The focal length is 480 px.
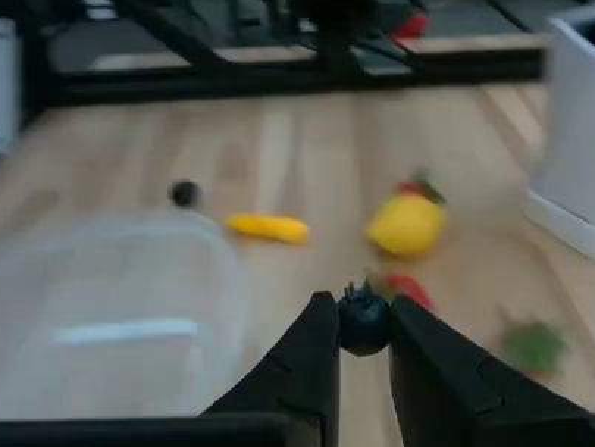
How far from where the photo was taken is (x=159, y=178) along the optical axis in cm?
46.4

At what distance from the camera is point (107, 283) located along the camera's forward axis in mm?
349

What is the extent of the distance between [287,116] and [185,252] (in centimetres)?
24.0

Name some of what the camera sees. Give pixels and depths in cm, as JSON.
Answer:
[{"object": "tupperware", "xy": [52, 337], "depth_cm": 31.4}, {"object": "small dark berry", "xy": [365, 325], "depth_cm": 10.7}]

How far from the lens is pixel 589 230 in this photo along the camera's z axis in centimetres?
32.0

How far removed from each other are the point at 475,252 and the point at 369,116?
24.1cm

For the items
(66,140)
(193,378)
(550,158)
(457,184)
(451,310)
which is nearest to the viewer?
(193,378)

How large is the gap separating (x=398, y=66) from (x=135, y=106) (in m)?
0.325

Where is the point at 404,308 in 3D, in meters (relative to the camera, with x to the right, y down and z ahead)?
(0.022, 0.017, 0.097)

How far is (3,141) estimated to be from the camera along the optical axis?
537mm

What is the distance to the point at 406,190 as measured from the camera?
0.360 m

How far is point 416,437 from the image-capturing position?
8.2 cm

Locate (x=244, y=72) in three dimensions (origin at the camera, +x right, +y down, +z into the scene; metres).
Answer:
(-0.064, -0.187, 0.605)

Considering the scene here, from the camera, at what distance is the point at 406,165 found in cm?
44.8

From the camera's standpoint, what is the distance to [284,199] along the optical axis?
1.374 ft

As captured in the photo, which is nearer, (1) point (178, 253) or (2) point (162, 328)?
(2) point (162, 328)

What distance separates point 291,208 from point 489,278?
170 millimetres

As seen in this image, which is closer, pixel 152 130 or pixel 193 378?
pixel 193 378
